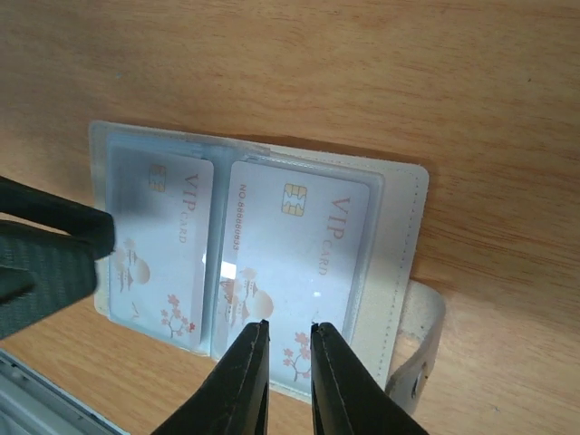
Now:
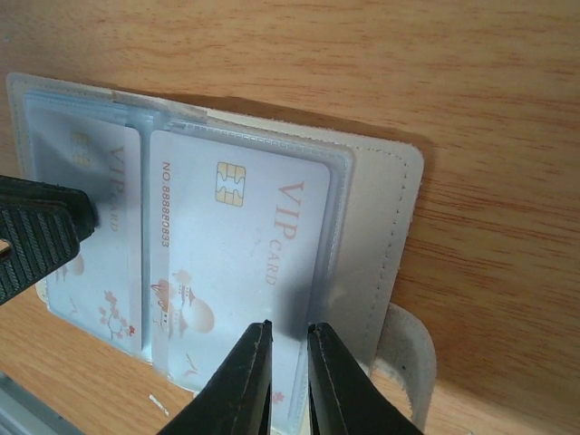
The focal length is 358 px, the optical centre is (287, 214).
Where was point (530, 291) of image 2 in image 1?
[545, 300]
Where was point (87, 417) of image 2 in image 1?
[128, 412]
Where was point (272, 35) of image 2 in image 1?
[369, 108]
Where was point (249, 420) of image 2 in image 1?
on the gripper
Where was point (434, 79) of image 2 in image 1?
[488, 153]
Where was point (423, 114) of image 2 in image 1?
[478, 175]
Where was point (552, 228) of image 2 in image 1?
[562, 258]
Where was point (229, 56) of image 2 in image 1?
[331, 117]
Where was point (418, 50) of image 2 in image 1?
[478, 132]
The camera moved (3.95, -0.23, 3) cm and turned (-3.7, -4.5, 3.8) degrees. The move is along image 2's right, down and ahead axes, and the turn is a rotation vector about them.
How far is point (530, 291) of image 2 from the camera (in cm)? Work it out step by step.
Match in image 1: (545, 300)
Lens distortion: small
Corrected for the turn = (545, 300) rotated by (3.7, 4.5, -3.8) degrees = (592, 262)
Parallax in x = 592 - 530 = 62 px
Pixels from centre = 592 - 287 = 305 px
Depth = (focal length * move right - pixels from centre * move ahead) / parallax = (358 * 3.95 - 305 * 3) / 62 = (1414.1 - 915) / 62 = 499.1 / 62 = 8.1 cm
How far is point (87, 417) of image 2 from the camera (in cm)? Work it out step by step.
Match in image 1: (128, 412)
Lens distortion: small
Corrected for the turn = (128, 412) rotated by (3.7, 4.5, -3.8) degrees = (177, 386)
Parallax in x = 177 - 87 = 90 px
Pixels from centre = 177 - 287 = -110 px
Depth = (focal length * move right - pixels from centre * move ahead) / parallax = (358 * 3.95 - (-110) * 3) / 90 = (1414.1 - (-330)) / 90 = 1744.1 / 90 = 19.4 cm
